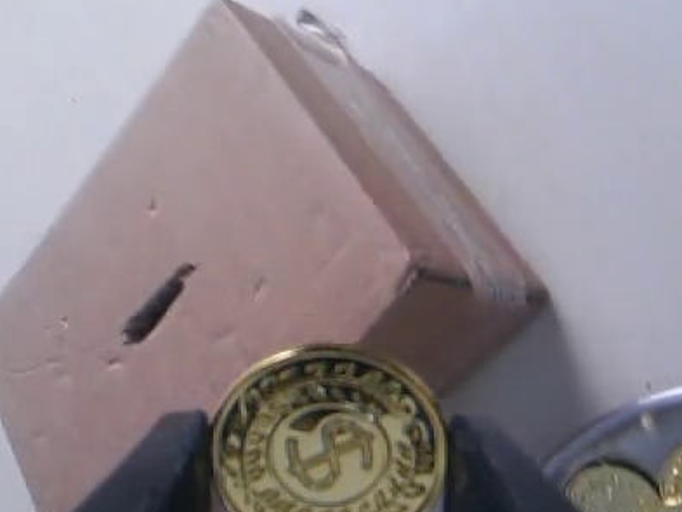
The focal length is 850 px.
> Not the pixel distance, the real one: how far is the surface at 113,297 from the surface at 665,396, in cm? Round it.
20cm
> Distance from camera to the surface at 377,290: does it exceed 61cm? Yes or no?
no
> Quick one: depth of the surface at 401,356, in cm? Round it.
29cm
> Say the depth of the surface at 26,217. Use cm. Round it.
54cm
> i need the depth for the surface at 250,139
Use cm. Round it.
29cm
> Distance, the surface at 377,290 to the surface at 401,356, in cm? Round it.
4cm
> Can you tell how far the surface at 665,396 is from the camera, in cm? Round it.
30cm
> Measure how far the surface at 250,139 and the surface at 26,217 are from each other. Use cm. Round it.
30cm
